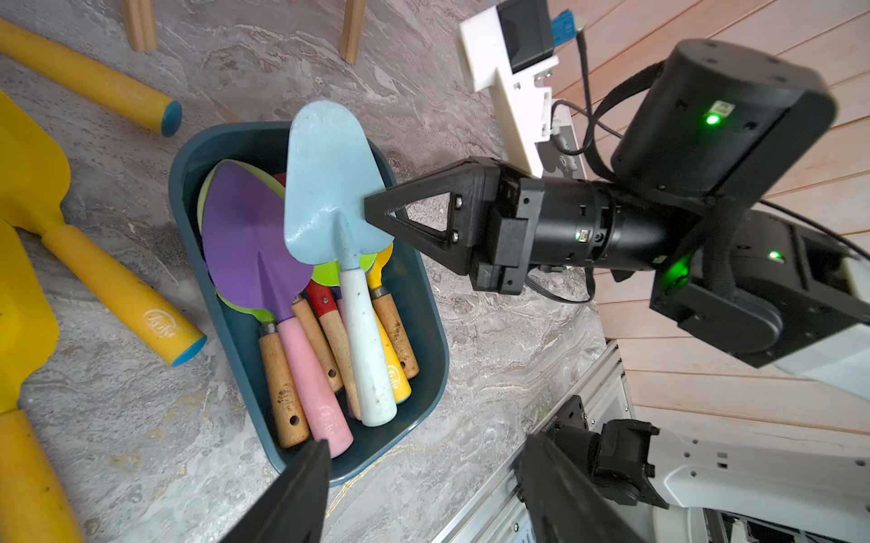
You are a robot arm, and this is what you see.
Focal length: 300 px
[INFO] fingertip-to-storage box at (425, 305) lateral offset: Left: 0.2cm
[INFO] the purple shovel at (253, 239) separation from fingertips: 19.8cm
[INFO] axial distance tip to the storage box at (425, 305): 18.3cm
